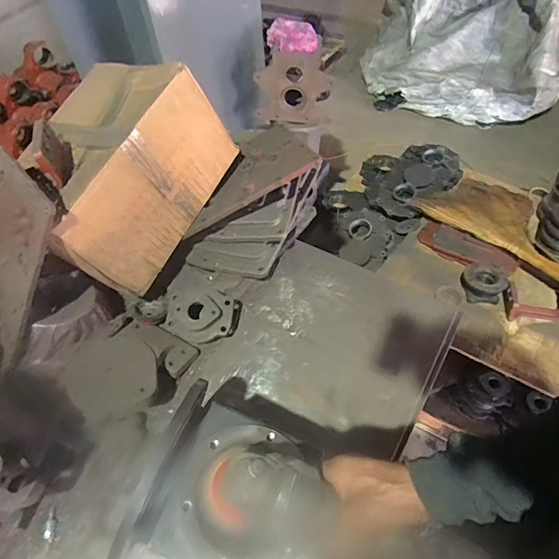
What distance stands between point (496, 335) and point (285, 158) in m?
0.863

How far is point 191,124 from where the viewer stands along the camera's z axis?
76.1 cm

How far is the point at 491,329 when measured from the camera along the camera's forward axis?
4.168 feet

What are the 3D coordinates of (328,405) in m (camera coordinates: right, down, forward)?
(0.081, 0.209, 0.698)

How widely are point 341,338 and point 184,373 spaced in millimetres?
287

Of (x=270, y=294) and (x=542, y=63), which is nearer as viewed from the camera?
(x=270, y=294)

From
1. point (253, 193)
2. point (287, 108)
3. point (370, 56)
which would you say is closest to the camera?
point (253, 193)

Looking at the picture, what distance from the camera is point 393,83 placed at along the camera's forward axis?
227.9 centimetres

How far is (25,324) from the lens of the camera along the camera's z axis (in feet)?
2.244

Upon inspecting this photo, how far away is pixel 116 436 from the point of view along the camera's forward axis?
25.36 inches

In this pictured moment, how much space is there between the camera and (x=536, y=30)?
6.706 ft

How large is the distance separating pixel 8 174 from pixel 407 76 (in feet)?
6.950

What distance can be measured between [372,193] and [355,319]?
39.24 inches

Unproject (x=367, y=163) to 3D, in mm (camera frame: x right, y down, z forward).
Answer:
(386, -509, 1849)

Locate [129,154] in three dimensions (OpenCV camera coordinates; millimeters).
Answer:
(-243, -202, 682)

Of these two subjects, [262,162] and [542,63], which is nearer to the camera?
[262,162]

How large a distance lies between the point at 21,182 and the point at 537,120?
7.718 ft

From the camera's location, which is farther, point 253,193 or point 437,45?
point 437,45

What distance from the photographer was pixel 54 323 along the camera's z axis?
0.687m

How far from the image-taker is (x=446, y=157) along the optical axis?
1644 mm

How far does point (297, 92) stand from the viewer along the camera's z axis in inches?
52.76

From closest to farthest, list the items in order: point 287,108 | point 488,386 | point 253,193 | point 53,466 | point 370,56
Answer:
point 53,466 → point 253,193 → point 488,386 → point 287,108 → point 370,56

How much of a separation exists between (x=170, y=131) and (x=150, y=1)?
56.7cm
